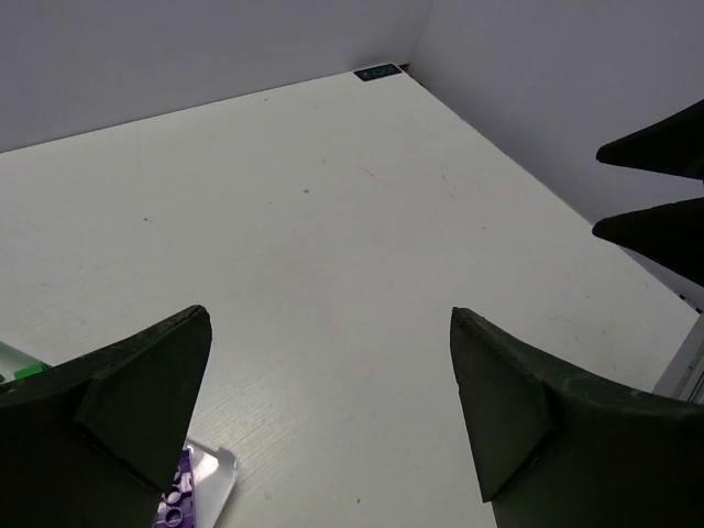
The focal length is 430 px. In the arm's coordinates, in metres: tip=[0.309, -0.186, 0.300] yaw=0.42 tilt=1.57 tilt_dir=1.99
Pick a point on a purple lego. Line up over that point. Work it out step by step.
Purple lego: pixel (177, 506)
Going straight down, the gripper lands at: (255, 493)
Gap right in the picture ≈ -0.059 m
Gap up in the picture ≈ -0.017 m
Picture right, in the arm's axes = (cos(yaw), sin(yaw)) = (cos(0.42), sin(0.42)) = (0.913, 0.408)
Picture up, in the arm's axes = (-sin(yaw), cos(yaw)) = (-0.408, 0.913)
Move = gap right × picture right + gap up × picture up = -0.059 × (0.913, 0.408) + (-0.017) × (-0.408, 0.913) = (-0.047, -0.040) m
New position = tip + move = (0.309, -0.186) + (-0.047, -0.040) = (0.262, -0.226) m
Distance to move = √((-0.047)² + (-0.040)²) = 0.062 m
Already lined up (within 0.02 m)? 0.062 ≥ 0.02, so no
